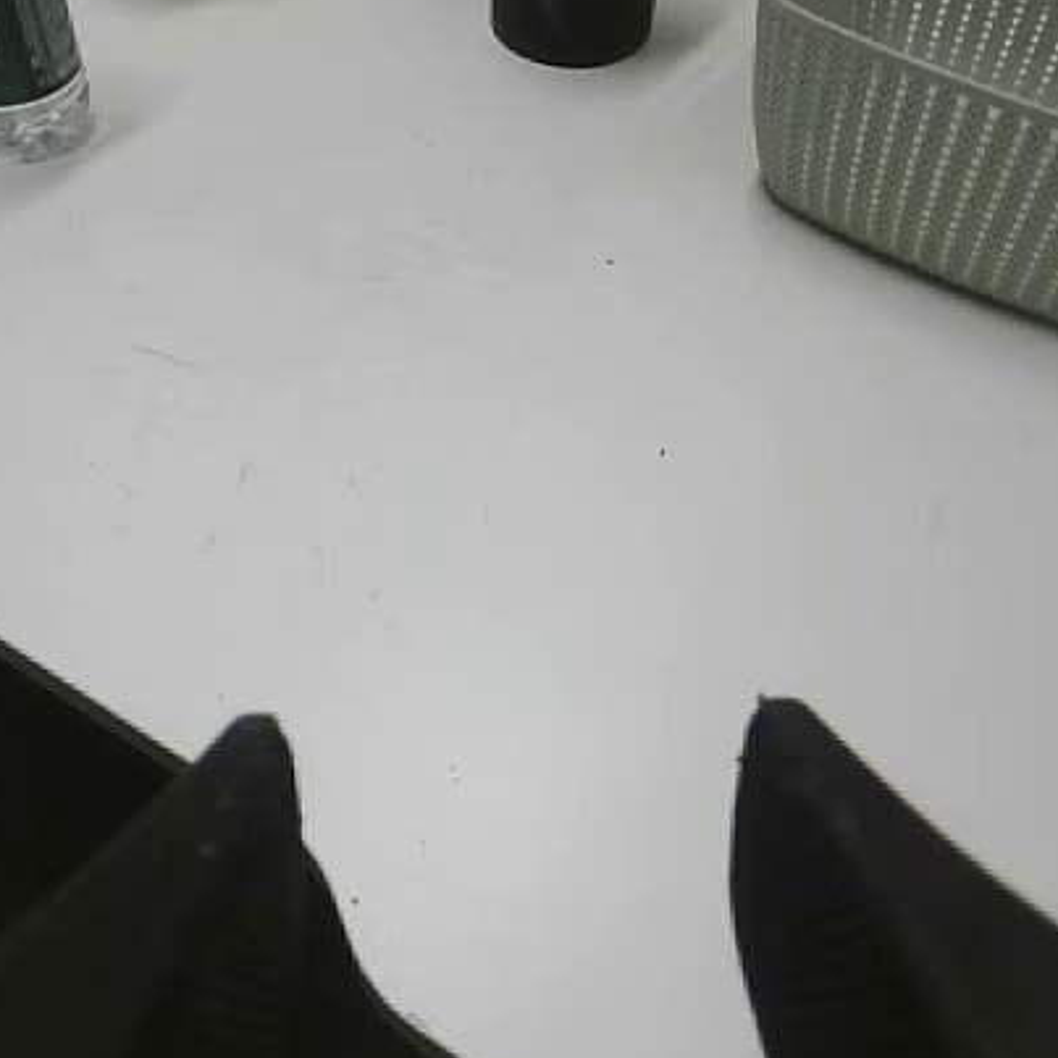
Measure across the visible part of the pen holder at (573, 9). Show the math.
Real size ≈ 7.4 cm
Edge pixels: (492, 13), (652, 13)
Size in the image = 652 − 492 = 160 px
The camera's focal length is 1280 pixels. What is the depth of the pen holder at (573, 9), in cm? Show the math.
Depth = focal length × real size ÷ size in the image = 1280 × 7.4 ÷ 160 = 59.2 cm
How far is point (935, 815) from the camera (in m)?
0.363
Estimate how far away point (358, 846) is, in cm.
35.3
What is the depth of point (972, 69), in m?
0.584
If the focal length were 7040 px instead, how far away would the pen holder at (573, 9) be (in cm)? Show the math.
Depth = focal length × real size ÷ size in the image = 7040 × 7.4 ÷ 160 = 325.6 cm
